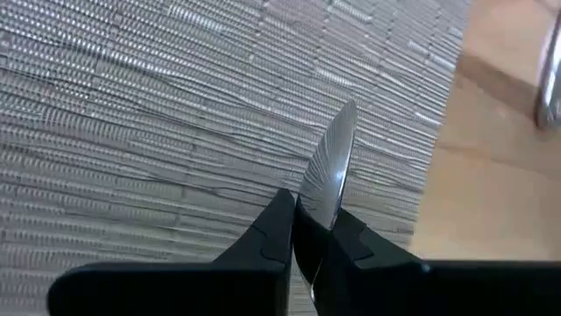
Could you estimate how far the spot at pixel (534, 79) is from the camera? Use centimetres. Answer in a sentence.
The spot at pixel (534, 79) sits 16.2 cm from the camera.
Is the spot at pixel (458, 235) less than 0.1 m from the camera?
no
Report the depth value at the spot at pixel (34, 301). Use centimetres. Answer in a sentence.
The range from the camera to the spot at pixel (34, 301) is 8.5 cm.
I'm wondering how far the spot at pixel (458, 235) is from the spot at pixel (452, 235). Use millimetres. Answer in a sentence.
The distance of the spot at pixel (452, 235) from the spot at pixel (458, 235) is about 5 mm.
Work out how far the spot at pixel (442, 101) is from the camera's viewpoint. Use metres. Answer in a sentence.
The z-distance from the camera to the spot at pixel (442, 101) is 0.136 m.
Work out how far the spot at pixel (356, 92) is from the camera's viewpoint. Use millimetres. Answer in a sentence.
From where the picture was taken, the spot at pixel (356, 92) is about 118 mm away.
